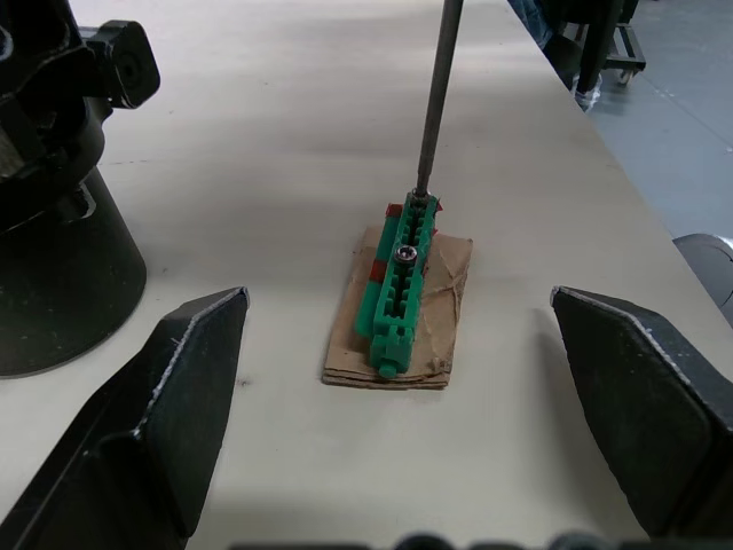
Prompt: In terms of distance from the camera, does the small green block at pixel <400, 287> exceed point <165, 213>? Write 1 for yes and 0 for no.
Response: 0

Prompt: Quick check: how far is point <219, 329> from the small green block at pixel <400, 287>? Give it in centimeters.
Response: About 3.8 cm

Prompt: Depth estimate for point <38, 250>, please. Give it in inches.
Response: About 3.3 in

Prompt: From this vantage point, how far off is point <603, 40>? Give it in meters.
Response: About 0.832 m

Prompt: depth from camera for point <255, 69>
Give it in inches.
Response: About 8.2 in

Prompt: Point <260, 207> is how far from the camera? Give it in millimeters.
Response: About 138 mm

